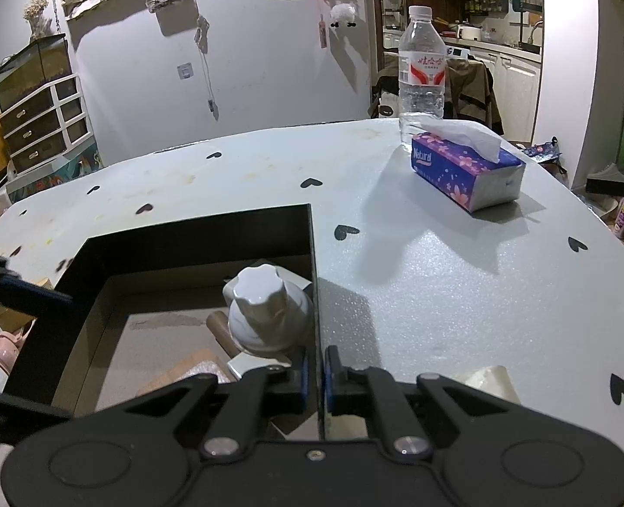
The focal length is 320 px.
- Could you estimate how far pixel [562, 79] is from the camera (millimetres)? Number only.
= 1088
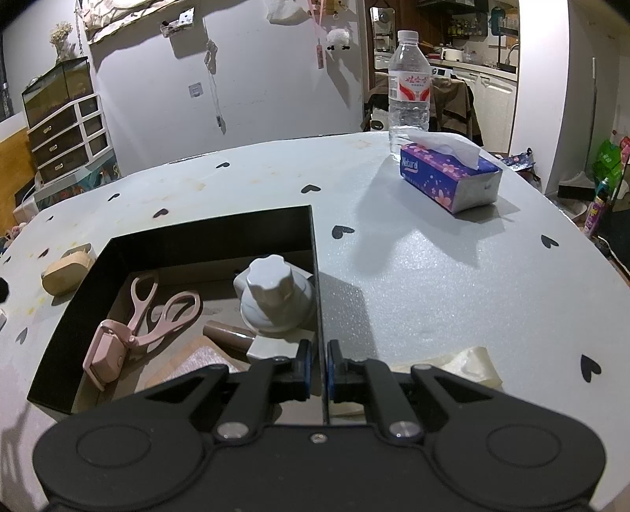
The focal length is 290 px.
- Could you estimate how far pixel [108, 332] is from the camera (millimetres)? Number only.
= 182
